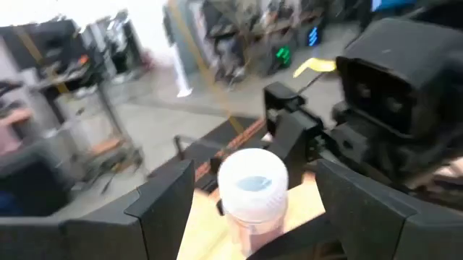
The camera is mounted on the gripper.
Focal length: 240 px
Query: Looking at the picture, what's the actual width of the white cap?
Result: About 3.0 cm, judging by the image.
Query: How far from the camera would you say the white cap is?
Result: Approximately 10.4 cm.
